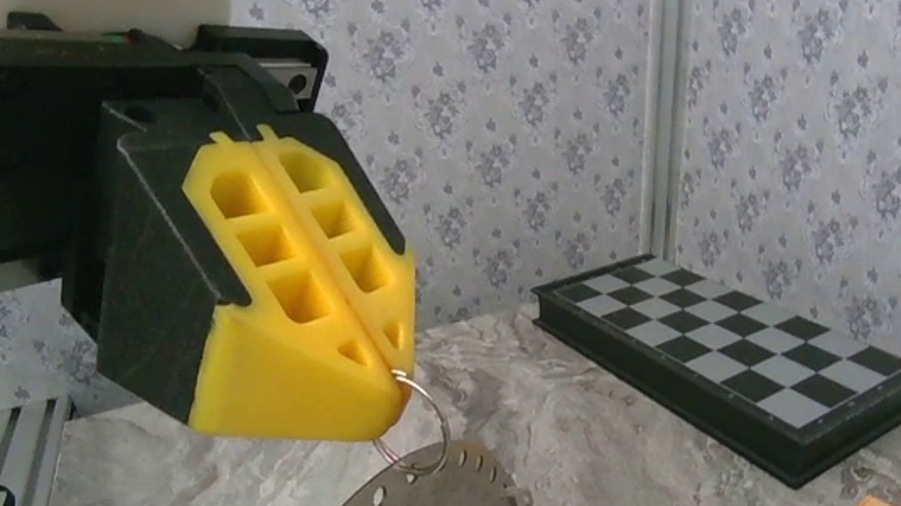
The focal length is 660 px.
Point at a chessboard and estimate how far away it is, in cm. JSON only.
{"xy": [790, 392], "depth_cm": 54.1}
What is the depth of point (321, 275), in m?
0.131
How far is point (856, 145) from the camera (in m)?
0.635
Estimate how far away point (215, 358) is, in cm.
12.0
